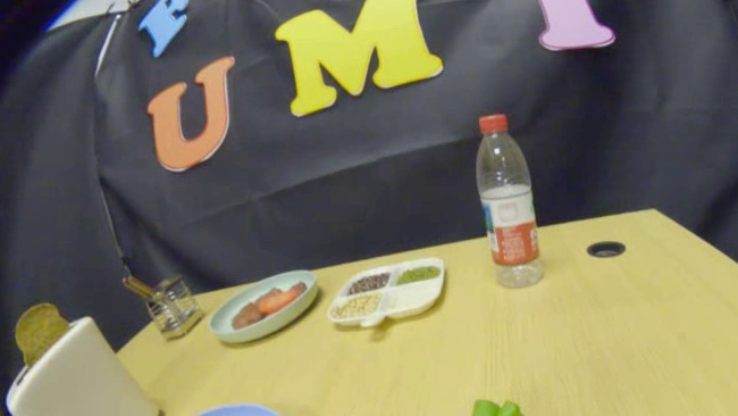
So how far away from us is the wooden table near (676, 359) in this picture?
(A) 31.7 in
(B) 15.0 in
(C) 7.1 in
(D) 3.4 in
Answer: C
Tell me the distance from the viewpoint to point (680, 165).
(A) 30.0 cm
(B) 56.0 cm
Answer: B
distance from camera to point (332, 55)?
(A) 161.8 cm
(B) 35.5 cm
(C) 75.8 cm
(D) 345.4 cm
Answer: C
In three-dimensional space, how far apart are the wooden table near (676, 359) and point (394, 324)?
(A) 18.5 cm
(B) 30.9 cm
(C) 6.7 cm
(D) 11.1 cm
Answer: B
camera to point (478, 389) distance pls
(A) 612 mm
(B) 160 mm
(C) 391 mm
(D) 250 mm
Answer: D
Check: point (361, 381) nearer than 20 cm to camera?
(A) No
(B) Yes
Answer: A
